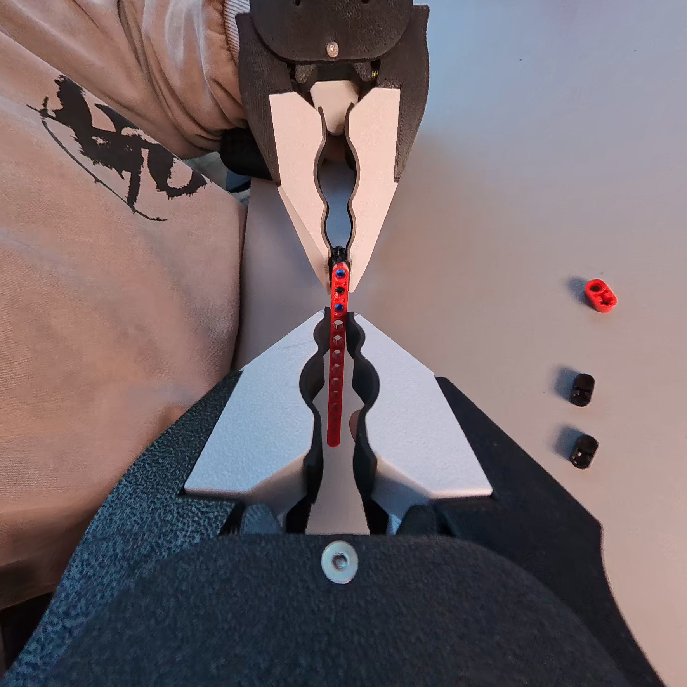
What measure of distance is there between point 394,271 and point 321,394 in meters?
0.103

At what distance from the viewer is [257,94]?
0.152 meters

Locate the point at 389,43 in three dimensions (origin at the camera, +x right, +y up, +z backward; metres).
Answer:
(0.021, 0.136, -0.143)

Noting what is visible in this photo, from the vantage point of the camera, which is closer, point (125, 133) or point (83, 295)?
point (83, 295)

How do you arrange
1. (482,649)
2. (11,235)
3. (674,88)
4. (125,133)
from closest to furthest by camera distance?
1. (482,649)
2. (674,88)
3. (11,235)
4. (125,133)

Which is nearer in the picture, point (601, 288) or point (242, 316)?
point (601, 288)

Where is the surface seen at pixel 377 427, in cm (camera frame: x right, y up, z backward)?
(0.8, -2.1, -7.8)

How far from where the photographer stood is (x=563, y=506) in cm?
6.2

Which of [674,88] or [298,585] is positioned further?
[674,88]

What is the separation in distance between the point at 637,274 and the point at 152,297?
31.2 centimetres

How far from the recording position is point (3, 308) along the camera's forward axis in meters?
0.193

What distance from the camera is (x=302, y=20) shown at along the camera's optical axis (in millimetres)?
140

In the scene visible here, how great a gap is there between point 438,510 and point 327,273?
0.144 meters

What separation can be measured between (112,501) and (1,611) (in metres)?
0.290

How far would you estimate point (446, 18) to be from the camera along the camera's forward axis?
0.755 feet

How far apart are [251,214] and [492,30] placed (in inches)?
9.23

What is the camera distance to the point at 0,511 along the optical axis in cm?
19.0

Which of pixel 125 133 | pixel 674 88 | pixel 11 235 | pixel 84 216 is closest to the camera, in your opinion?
pixel 674 88

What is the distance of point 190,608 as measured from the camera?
44mm

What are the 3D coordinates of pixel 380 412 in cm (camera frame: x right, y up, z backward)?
(1.0, -1.8, -8.2)

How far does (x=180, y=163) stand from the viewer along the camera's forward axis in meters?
0.290

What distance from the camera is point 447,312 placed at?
0.632ft

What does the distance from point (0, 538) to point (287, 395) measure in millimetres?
253
